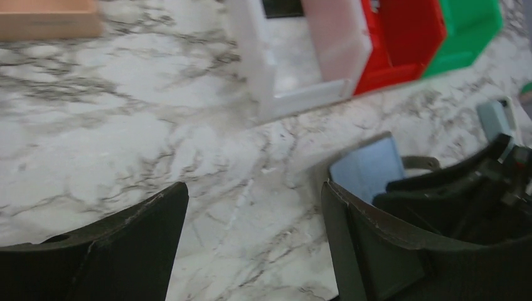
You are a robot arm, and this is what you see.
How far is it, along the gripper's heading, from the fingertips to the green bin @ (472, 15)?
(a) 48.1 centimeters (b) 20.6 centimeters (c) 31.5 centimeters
c
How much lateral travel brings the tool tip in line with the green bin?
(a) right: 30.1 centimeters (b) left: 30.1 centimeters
a
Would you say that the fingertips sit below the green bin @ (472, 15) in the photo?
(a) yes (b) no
a
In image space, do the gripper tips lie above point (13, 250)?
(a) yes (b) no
a
